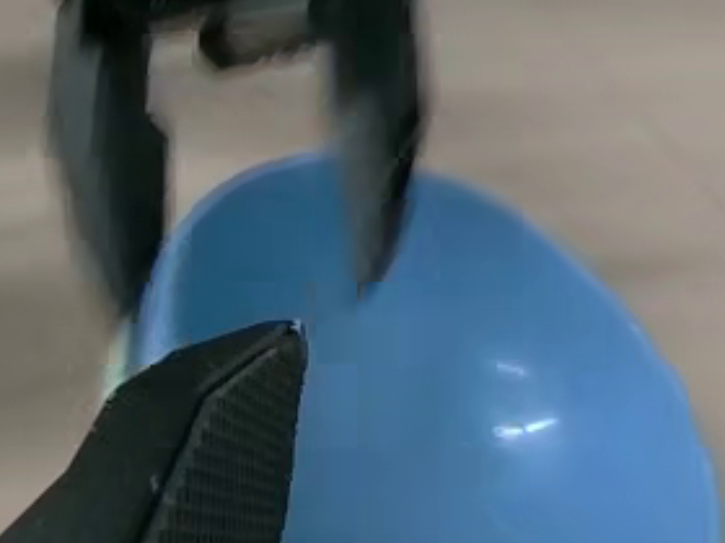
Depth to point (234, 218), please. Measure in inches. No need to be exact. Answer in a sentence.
The photo places point (234, 218) at a depth of 8 inches.
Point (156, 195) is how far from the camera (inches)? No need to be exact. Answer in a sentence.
Point (156, 195) sits 8 inches from the camera.
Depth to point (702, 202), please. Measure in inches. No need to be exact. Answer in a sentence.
The distance between the lens and point (702, 202) is 17 inches.
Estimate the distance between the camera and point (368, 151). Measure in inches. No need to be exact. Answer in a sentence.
From the lens, point (368, 151) is about 7 inches away.
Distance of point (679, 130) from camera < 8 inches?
No.
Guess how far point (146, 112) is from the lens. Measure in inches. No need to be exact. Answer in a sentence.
Point (146, 112) has a depth from the camera of 8 inches.
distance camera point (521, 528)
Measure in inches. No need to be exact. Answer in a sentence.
From the viewpoint of this photo, point (521, 528) is 10 inches away.
